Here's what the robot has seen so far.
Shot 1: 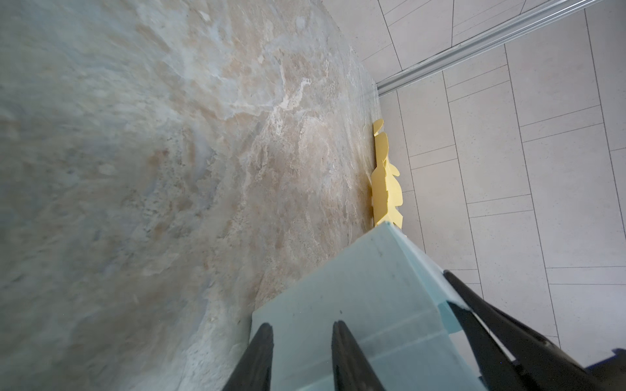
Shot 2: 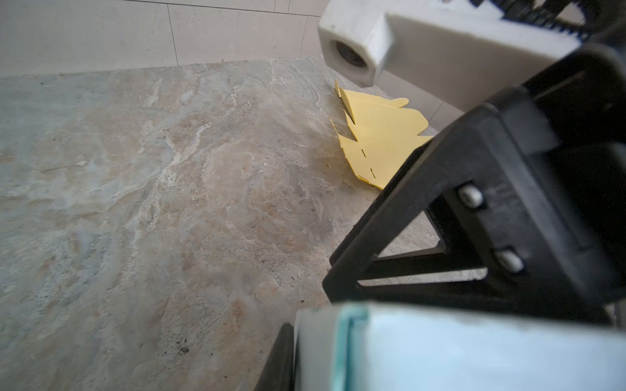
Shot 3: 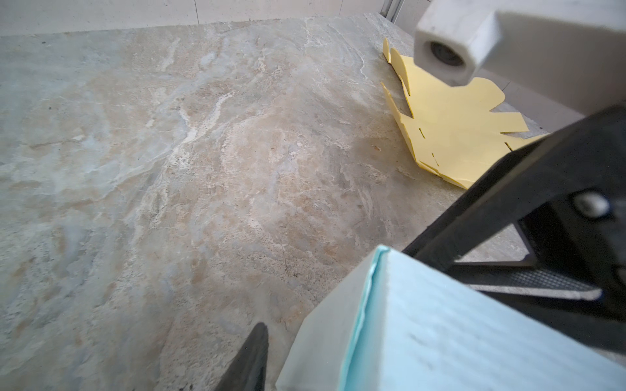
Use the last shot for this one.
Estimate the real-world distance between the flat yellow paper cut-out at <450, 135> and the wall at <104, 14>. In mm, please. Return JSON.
{"estimate_mm": 486}

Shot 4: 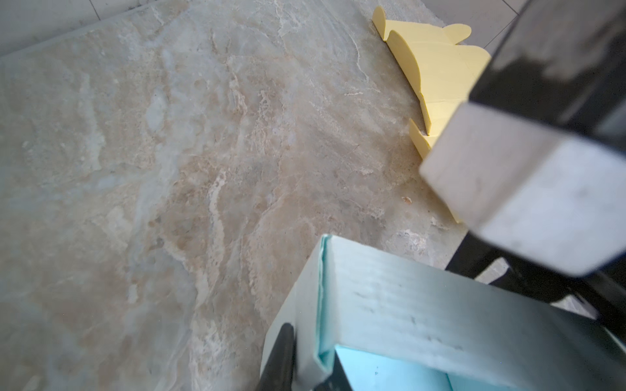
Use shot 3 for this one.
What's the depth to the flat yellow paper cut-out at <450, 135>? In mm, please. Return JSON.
{"estimate_mm": 302}

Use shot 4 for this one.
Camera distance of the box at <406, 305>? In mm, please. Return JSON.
{"estimate_mm": 71}

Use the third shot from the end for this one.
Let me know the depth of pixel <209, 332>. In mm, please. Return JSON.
{"estimate_mm": 173}

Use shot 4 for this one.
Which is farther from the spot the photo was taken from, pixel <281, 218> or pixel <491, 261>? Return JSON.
{"estimate": "pixel <281, 218>"}

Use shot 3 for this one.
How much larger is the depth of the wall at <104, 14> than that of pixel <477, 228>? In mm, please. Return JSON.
{"estimate_mm": 207}

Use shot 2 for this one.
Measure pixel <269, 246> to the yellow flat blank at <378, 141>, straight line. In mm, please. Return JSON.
{"estimate_mm": 289}

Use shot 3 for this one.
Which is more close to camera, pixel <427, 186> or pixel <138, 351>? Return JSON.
{"estimate": "pixel <138, 351>"}

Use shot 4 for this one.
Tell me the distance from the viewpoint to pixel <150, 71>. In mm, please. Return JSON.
{"estimate_mm": 187}

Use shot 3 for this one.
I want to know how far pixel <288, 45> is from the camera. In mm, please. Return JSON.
{"estimate_mm": 347}

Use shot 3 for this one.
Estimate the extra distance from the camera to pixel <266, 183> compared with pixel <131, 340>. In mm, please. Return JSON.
{"estimate_mm": 76}

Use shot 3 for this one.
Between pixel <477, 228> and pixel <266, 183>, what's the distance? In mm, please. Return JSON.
{"estimate_mm": 158}

